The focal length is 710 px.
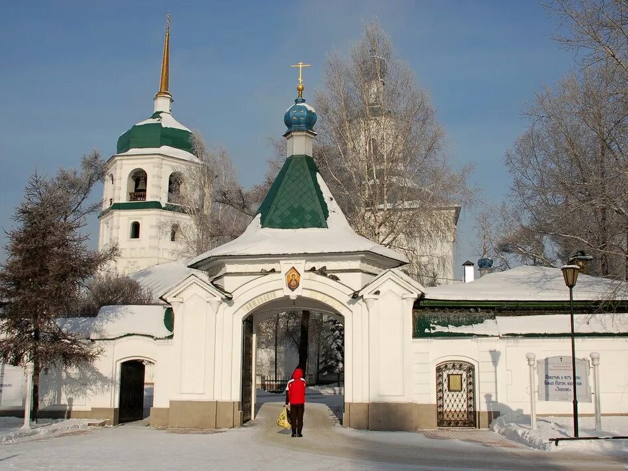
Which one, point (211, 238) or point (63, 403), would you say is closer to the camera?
point (63, 403)

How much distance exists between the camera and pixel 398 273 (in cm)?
1689

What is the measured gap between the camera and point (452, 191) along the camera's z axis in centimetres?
2539

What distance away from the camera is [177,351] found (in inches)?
690

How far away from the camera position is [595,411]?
45.5 feet

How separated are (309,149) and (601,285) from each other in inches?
345

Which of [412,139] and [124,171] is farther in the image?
[124,171]

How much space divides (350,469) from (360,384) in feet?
21.2

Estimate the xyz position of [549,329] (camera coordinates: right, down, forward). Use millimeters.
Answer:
(5604, 2246, 16987)

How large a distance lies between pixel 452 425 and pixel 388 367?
207 cm

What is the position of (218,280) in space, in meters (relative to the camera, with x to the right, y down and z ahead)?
(-2.48, 1.17, 18.58)

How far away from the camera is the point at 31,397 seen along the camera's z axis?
52.2ft

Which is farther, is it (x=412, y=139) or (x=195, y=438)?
(x=412, y=139)

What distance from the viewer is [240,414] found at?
17.4 m

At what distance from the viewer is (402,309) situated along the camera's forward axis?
55.4ft

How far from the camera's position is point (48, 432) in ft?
50.6

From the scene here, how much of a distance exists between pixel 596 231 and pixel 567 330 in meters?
8.51

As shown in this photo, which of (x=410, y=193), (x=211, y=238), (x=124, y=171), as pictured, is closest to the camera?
(x=410, y=193)

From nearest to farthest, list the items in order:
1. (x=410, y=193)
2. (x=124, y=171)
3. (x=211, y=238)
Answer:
(x=410, y=193) → (x=211, y=238) → (x=124, y=171)

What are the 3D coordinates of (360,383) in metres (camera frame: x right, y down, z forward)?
(1.11, 3.51, 16.89)

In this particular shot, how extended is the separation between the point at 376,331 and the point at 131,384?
22.5 feet

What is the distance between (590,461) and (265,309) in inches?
397

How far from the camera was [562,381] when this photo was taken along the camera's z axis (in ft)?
50.6
